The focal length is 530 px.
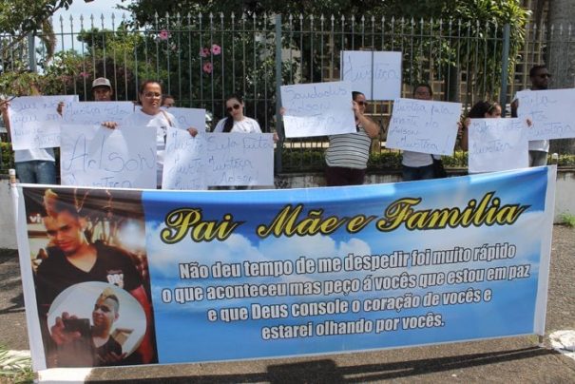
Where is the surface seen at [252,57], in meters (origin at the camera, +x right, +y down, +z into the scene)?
(-0.48, -1.82, 7.16)

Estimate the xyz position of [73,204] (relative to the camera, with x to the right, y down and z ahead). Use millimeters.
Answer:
(-1213, 73, 3006)

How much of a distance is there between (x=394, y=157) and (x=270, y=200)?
3867mm

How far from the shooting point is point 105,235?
303 centimetres

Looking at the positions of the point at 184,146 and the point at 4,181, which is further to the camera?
the point at 4,181

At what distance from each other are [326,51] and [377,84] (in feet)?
9.73

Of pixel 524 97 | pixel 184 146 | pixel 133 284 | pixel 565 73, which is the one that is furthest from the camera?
pixel 565 73

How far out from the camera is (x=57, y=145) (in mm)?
4629

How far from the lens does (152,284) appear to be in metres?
3.10

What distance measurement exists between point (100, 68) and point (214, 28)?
15.6ft

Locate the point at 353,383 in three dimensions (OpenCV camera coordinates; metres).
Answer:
(0.41, 1.20, 3.31)

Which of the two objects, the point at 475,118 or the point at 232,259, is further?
the point at 475,118

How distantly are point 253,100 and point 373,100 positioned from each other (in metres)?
1.54

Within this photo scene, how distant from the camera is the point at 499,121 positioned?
4.56 meters

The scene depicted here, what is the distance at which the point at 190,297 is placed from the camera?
3129mm

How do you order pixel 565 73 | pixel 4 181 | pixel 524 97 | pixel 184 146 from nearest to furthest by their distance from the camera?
pixel 184 146
pixel 524 97
pixel 4 181
pixel 565 73

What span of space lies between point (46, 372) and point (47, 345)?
35cm

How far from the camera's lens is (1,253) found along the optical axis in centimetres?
611

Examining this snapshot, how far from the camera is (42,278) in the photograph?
3.02 m

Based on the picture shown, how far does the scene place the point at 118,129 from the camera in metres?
3.82

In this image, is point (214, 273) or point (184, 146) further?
point (184, 146)

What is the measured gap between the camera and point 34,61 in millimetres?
5949

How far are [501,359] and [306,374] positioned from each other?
134 cm
